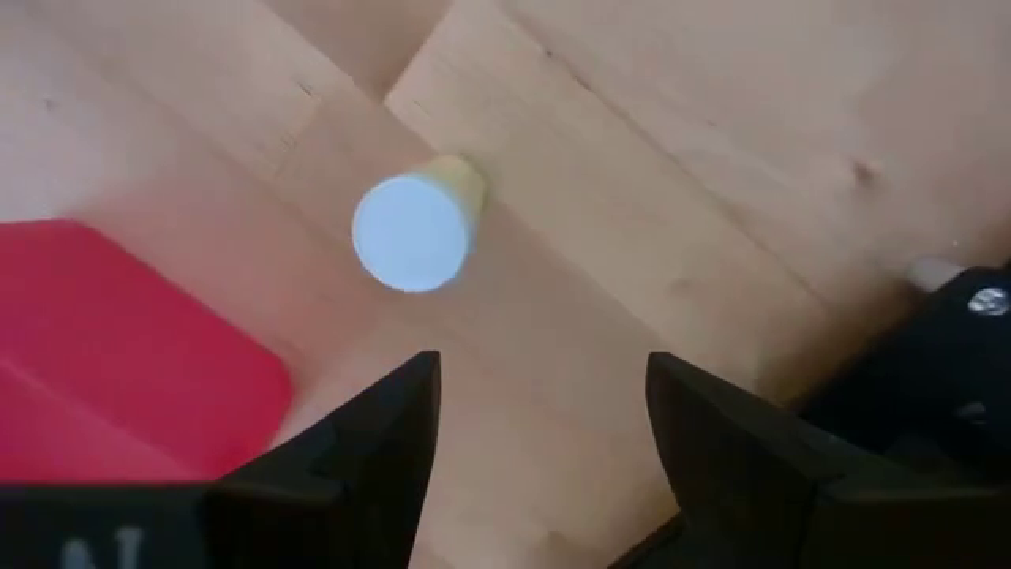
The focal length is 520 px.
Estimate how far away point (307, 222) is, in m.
0.169
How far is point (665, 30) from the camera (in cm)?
14.1
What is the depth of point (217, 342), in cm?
17.6
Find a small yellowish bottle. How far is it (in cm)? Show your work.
Position in the image: (414, 229)
Opposite edges: (399, 174), (451, 279)
Apparent size = √((451 - 399)² + (279 - 174)²) = 117 px
True size ≈ 2.2 cm
Depth = focal length × true size / apparent size = 520 × 2.2 / 117 = 9.8 cm
